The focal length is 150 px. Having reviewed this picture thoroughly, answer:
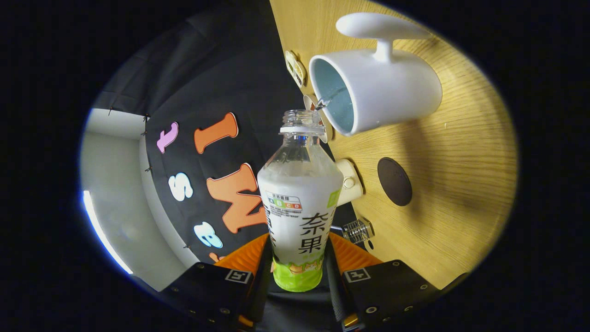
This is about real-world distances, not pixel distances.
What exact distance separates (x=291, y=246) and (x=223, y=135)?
67.7cm

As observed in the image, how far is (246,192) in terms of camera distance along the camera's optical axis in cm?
63.9

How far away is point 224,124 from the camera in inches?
24.10

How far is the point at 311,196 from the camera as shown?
81 mm

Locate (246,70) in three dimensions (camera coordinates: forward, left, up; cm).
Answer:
(56.8, 27.6, 59.9)

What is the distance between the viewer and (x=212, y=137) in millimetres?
622

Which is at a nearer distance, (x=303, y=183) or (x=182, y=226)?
(x=303, y=183)

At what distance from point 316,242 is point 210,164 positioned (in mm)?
705

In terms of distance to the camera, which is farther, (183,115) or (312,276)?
(183,115)

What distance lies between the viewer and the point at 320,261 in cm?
11.3

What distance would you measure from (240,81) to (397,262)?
2.814ft

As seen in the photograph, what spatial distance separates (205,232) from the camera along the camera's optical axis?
694 mm

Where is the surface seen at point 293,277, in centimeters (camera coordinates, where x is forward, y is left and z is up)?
(11.0, 0.6, -11.6)

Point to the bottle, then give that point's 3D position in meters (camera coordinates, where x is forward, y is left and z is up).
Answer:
[298,203], at (0.082, 0.001, -0.020)

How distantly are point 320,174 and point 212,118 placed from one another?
0.75m

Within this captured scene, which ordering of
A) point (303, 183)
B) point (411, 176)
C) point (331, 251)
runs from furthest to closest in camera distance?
point (411, 176) → point (331, 251) → point (303, 183)

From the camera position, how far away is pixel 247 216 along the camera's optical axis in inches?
25.77

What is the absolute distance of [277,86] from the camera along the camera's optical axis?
1.916ft
